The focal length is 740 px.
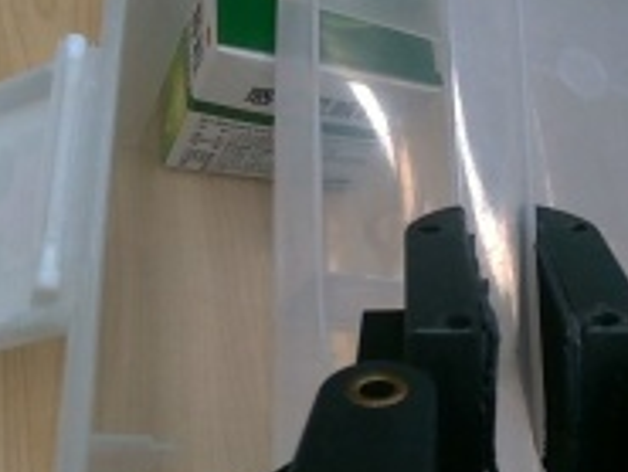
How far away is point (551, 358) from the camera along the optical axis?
0.268 ft

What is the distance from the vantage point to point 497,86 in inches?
4.74

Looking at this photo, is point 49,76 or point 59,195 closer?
point 59,195

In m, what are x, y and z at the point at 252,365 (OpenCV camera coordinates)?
(-0.020, 0.045, 0.269)

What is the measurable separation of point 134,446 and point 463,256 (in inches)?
7.15

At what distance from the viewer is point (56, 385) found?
24.5cm

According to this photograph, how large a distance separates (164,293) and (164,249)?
0.054 feet

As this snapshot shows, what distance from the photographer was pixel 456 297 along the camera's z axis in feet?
0.27

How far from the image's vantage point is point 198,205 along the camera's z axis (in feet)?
0.94

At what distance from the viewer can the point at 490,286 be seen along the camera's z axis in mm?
93

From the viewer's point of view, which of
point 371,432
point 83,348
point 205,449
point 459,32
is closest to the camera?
point 371,432

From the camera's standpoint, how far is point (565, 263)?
86mm

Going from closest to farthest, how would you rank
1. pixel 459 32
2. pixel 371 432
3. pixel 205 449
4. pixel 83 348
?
pixel 371 432 < pixel 459 32 < pixel 83 348 < pixel 205 449

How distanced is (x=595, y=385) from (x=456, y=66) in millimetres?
67

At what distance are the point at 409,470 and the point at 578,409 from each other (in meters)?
0.02

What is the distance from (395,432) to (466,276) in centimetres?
2.7

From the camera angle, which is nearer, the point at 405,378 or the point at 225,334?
the point at 405,378

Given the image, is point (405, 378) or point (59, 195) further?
point (59, 195)

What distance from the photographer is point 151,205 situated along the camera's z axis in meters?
0.28

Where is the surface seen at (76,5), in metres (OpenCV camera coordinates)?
(-0.090, -0.089, 0.299)

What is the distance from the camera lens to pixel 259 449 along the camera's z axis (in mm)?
258

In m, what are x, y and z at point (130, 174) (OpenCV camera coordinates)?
(-0.064, -0.022, 0.280)
